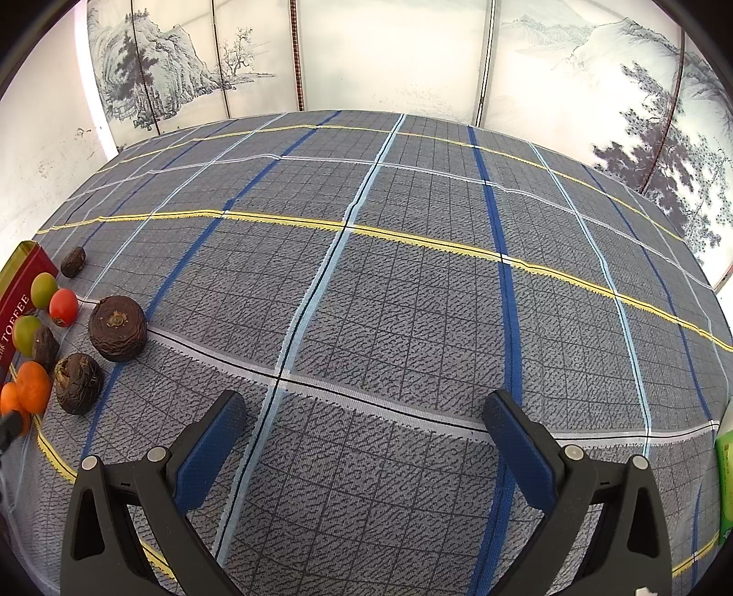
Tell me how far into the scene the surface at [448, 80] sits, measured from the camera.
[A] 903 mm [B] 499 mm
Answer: [B] 499 mm
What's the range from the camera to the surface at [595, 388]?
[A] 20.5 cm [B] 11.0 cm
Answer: [B] 11.0 cm
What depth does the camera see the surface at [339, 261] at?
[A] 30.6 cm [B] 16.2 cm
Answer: [B] 16.2 cm
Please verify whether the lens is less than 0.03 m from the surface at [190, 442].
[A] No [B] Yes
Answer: [A] No
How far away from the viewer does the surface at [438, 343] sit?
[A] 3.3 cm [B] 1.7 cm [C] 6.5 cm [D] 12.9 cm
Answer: [D] 12.9 cm
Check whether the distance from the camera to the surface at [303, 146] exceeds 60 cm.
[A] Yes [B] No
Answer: [B] No
